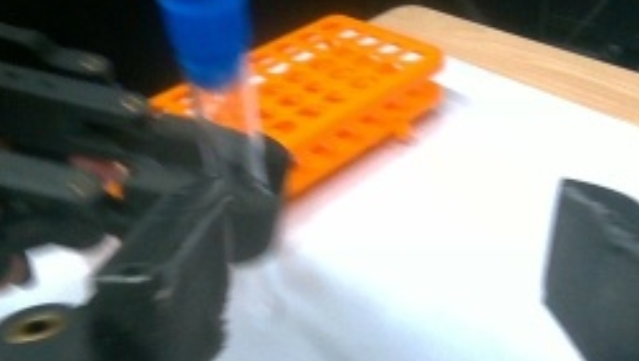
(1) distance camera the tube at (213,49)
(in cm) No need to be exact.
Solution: 11 cm.
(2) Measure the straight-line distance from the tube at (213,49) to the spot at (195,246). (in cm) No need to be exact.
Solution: 5 cm.
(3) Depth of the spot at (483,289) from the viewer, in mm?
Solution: 277 mm.
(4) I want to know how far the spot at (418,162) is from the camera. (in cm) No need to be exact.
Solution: 36 cm.
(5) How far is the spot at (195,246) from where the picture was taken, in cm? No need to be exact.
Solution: 8 cm.
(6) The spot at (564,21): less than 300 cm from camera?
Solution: Yes.
